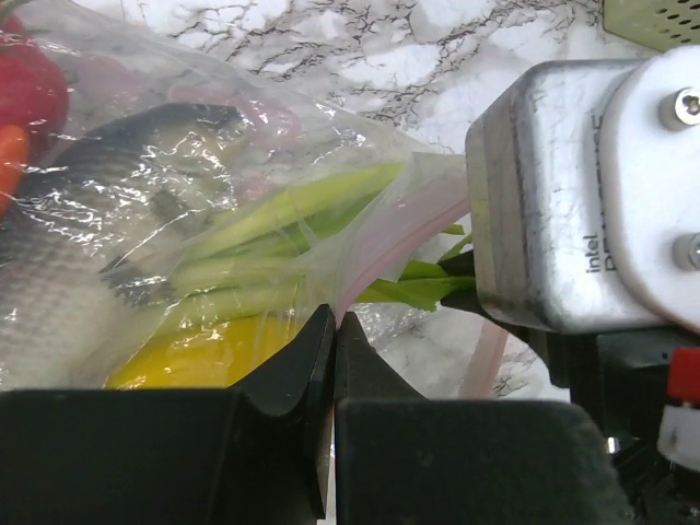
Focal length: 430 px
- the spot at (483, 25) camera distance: 30.2 cm.
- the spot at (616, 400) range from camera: 11.7 cm.
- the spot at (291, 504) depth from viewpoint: 6.6 cm.
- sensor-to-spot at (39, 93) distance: 19.6 cm.
